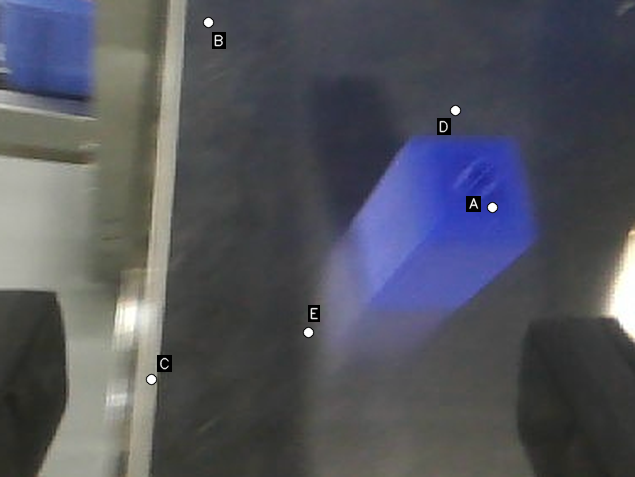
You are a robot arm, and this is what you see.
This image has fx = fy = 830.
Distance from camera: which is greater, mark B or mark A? Mark B.
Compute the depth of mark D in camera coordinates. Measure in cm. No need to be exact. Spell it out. Forty-one centimetres.
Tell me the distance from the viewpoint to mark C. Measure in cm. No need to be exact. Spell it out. Thirty-two centimetres.
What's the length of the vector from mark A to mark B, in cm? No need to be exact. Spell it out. Eighteen centimetres.
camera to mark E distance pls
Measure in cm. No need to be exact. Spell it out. Thirty-four centimetres.
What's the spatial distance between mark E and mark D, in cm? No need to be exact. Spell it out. Fourteen centimetres.
